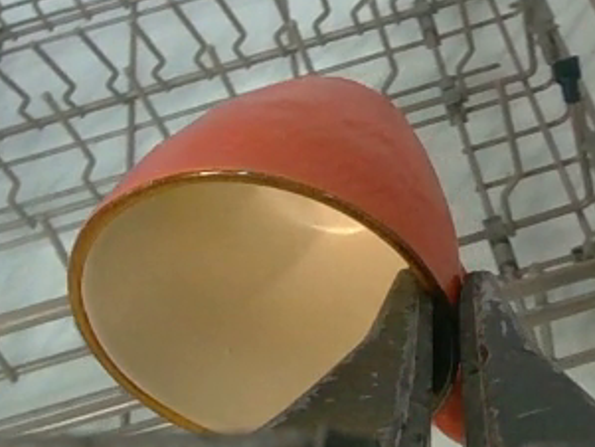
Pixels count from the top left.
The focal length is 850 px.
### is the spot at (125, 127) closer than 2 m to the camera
yes

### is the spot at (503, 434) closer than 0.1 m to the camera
yes

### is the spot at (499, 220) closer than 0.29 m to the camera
no

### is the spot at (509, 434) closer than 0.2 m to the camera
yes

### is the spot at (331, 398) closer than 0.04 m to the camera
no

